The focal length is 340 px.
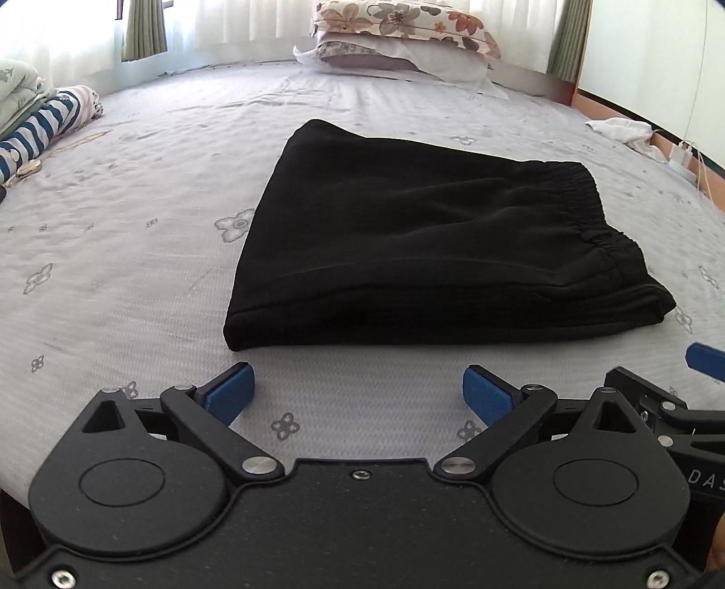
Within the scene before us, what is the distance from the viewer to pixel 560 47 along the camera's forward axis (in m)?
1.277

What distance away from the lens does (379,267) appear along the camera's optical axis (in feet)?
0.559

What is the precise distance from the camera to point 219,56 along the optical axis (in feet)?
4.407

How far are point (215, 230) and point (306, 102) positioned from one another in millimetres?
508

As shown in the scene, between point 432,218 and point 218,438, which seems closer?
point 218,438

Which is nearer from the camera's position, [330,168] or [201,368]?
[201,368]

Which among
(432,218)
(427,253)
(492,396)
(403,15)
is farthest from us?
(403,15)

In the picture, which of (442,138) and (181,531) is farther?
(442,138)

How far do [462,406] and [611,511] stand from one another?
0.119 m

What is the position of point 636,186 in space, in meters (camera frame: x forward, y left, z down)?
(0.512, -0.570, -0.204)

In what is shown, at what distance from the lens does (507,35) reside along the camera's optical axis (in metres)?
1.294

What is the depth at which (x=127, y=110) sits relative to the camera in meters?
0.681

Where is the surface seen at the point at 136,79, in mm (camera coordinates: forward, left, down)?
(1258, 1222, -1109)

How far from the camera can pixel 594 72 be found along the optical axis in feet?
3.741

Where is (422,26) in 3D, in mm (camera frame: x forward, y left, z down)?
(957, -215, -940)

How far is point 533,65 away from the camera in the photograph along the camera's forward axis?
4.542 ft

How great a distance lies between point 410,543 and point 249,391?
0.113 metres

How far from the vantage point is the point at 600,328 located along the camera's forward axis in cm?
19.2

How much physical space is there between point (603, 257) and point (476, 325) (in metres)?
0.138

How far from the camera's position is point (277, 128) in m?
0.466

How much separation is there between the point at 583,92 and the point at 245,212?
185.6cm

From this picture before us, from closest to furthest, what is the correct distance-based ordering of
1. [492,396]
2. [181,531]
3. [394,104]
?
[181,531], [492,396], [394,104]

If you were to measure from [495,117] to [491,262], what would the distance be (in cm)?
72.6
